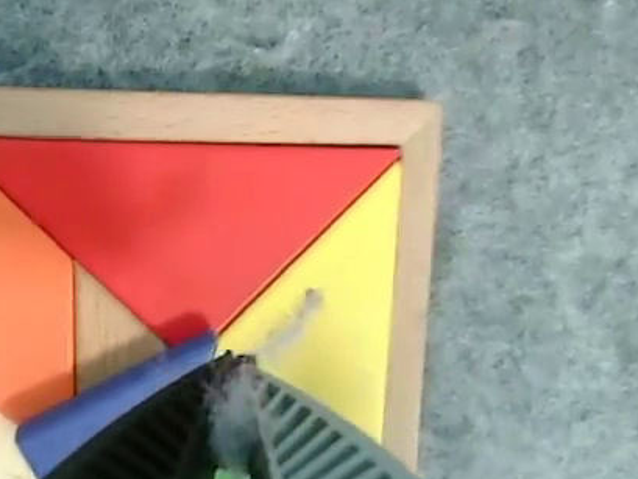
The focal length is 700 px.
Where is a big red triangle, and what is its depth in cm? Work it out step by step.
Pixel: (181, 227)
Endpoints: (171, 344), (176, 144)
Span in the image = sqrt((176 - 171)**2 + (344 - 144)**2) = 200 px
Physical span ~ 4.4 cm
Distance = focal length * physical span / span in the image = 700 * 4.4 / 200 = 15.4 cm
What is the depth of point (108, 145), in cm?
14.7
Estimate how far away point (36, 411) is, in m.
0.16
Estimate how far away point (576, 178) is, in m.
0.18
